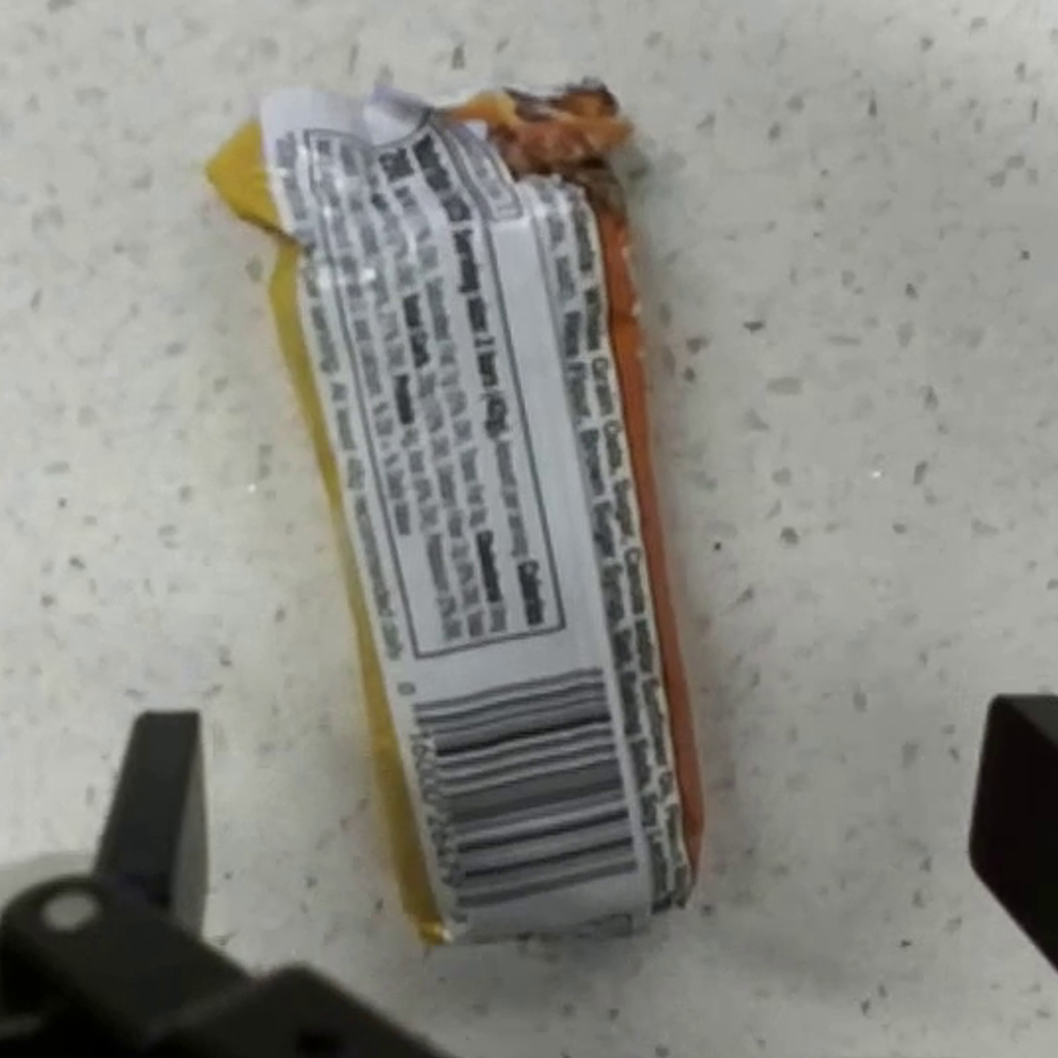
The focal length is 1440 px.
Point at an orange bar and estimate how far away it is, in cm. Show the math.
Location: (486, 535)
Edges: (412, 96), (504, 940)
Size in pixels = sqrt((504 - 412)**2 + (940 - 96)**2) = 849 px
Actual size ~ 11.1 cm
Depth = focal length * actual size / size in pixels = 1440 * 11.1 / 849 = 18.8 cm
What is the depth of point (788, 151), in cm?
18.6
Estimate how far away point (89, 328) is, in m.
0.190
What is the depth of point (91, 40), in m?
0.178
